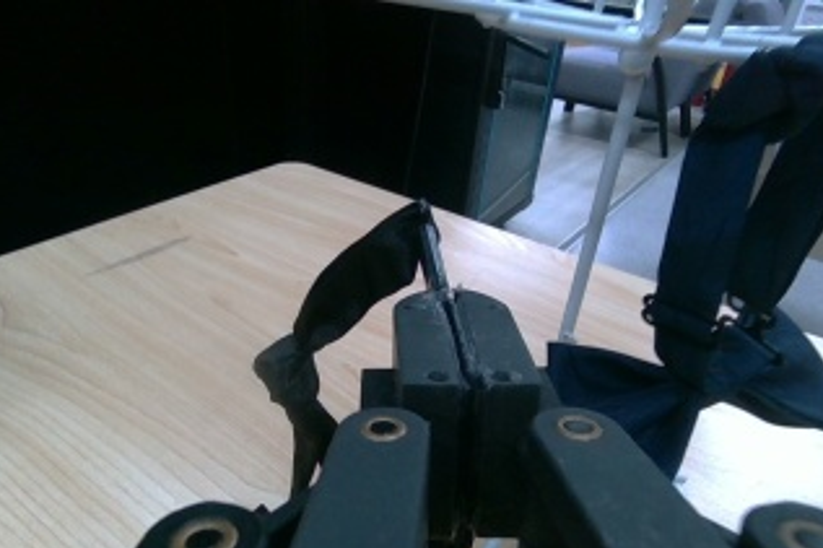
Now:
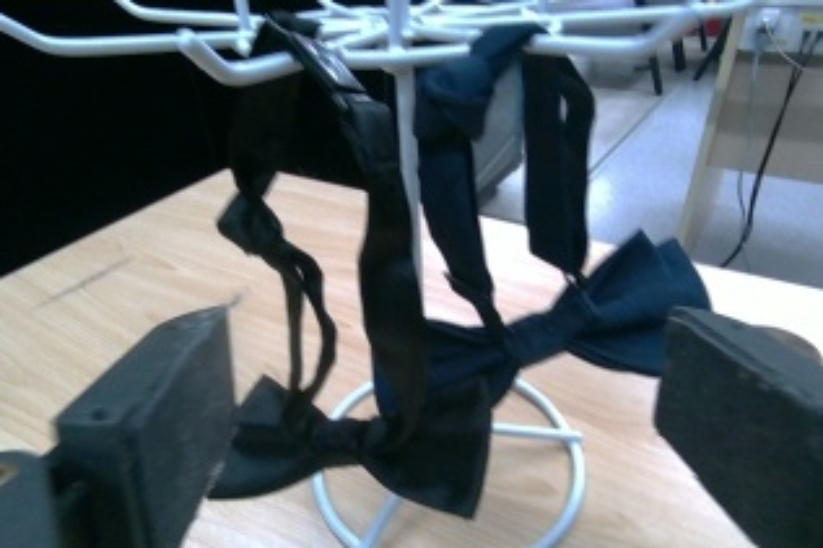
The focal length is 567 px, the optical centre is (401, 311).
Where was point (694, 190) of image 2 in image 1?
hidden
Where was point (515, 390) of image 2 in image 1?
hidden
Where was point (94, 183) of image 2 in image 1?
[115, 160]
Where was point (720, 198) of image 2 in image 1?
hidden
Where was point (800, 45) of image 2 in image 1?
out of view
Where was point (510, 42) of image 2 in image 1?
out of view
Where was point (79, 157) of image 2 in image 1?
[104, 131]
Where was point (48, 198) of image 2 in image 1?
[66, 168]
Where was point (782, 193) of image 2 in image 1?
hidden
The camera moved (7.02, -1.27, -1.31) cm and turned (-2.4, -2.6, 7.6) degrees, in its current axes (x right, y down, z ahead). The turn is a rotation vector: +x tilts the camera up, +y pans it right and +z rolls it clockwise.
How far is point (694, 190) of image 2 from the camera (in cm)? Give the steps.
Same point in image 1: hidden, so can't triangulate
Estimated depth ~ 140.6 cm
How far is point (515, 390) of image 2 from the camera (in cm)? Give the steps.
Same point in image 1: hidden, so can't triangulate
Estimated depth ~ 32.6 cm
